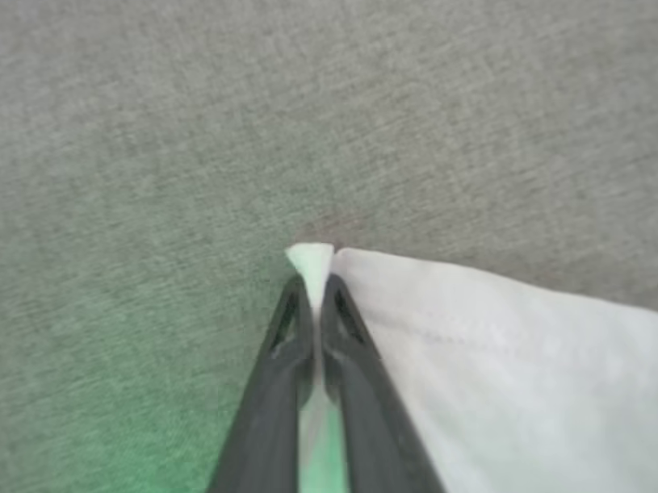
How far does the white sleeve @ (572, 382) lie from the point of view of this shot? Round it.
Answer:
4 inches, roughly.
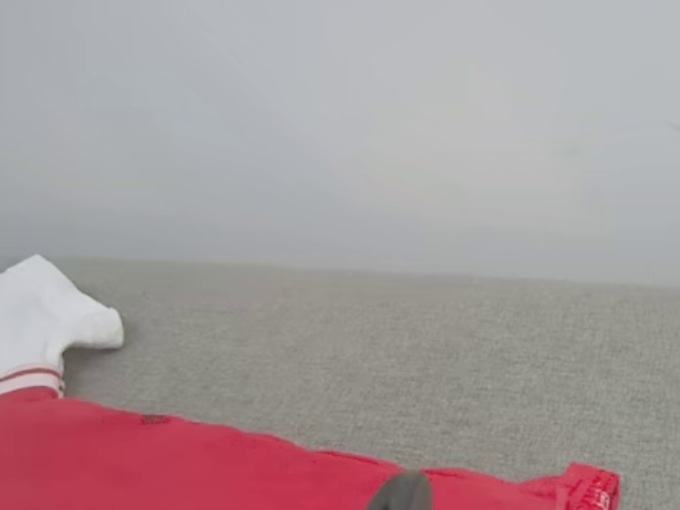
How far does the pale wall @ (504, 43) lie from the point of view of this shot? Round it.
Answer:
19 inches, roughly.
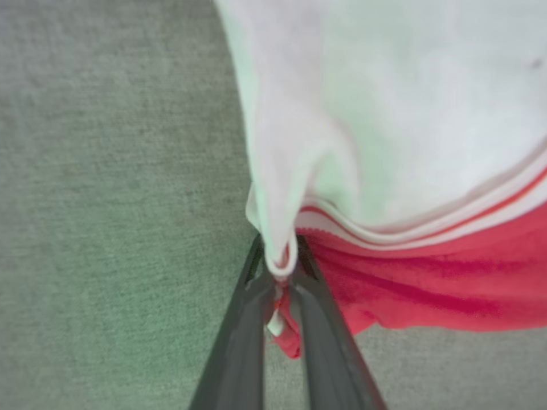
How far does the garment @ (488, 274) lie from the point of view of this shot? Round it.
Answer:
3 inches, roughly.
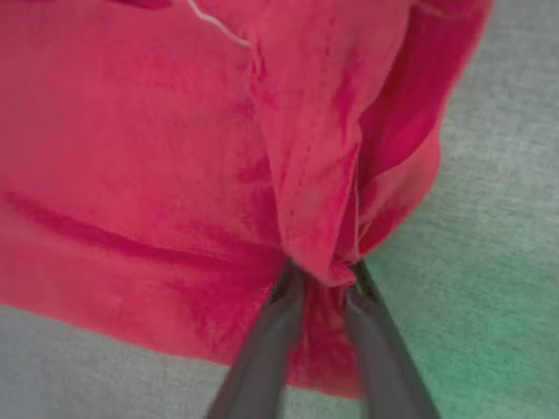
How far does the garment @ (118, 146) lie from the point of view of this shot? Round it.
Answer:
4 inches, roughly.
